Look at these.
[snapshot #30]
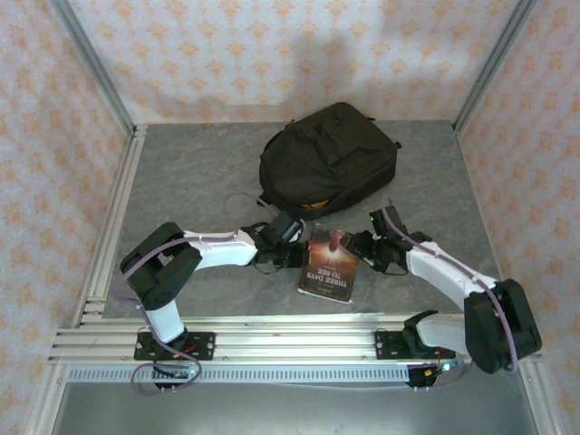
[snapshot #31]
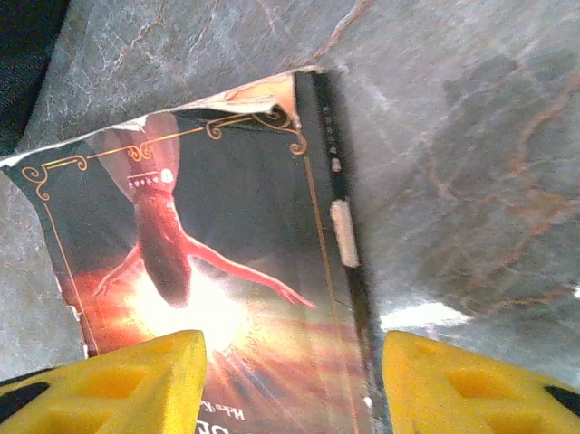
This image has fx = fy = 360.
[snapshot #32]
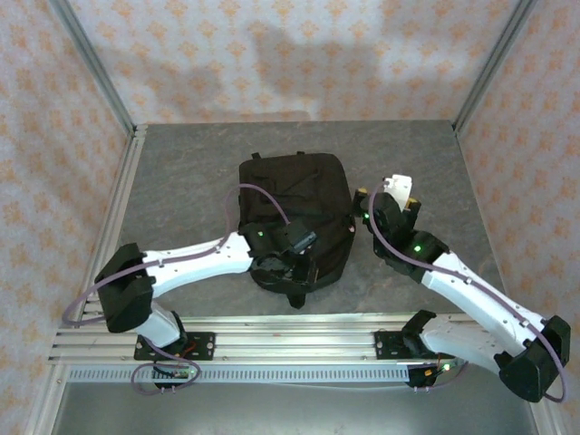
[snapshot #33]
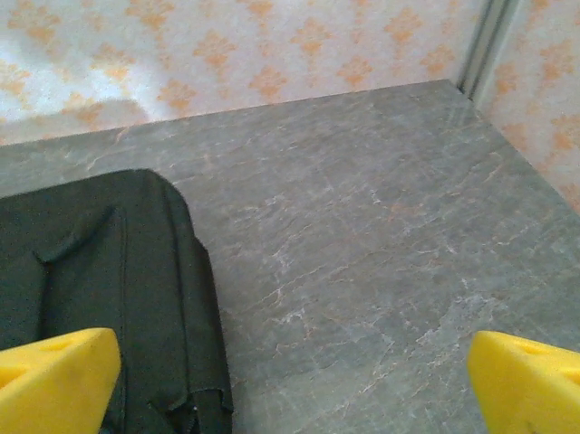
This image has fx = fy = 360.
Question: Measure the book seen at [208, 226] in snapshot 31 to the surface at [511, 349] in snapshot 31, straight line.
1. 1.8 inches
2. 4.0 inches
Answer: 2

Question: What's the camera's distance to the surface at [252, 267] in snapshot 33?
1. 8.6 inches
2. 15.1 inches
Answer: 2

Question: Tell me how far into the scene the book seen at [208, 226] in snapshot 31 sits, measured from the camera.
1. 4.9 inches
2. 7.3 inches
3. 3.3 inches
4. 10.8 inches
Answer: 1

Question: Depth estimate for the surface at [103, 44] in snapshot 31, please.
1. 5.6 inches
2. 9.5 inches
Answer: 1

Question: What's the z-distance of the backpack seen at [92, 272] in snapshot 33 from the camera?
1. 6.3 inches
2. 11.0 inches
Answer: 2

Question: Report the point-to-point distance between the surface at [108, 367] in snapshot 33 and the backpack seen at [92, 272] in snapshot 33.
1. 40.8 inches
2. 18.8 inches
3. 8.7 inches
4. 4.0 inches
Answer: 3

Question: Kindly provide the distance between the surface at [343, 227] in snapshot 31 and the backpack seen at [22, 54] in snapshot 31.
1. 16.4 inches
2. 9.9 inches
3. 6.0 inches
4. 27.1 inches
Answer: 3

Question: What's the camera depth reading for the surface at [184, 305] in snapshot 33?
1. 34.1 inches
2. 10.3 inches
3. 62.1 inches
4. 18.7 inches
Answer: 2

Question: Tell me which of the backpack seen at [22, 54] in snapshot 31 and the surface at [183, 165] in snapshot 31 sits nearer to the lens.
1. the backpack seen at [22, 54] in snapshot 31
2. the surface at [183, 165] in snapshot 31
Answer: 2

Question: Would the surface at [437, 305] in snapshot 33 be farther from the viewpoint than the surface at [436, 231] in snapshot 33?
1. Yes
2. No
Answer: 2

